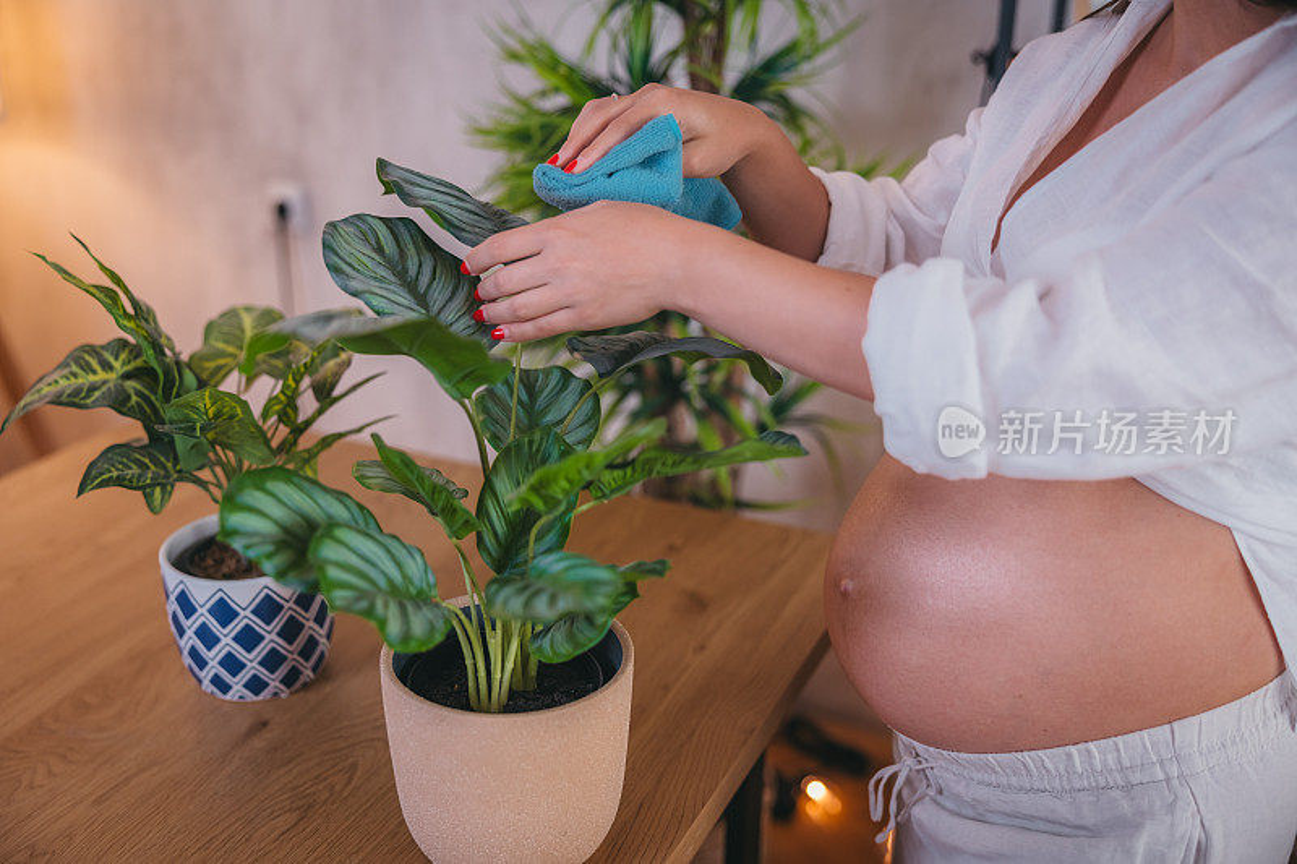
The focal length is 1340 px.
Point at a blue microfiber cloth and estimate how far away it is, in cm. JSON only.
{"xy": [642, 179], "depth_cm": 92.5}
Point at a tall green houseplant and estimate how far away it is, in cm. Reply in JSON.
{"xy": [513, 480], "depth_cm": 86.1}
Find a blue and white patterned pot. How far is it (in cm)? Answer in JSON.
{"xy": [242, 626], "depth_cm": 104.6}
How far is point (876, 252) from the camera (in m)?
1.21
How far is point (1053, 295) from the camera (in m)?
0.80
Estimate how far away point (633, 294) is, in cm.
86.7
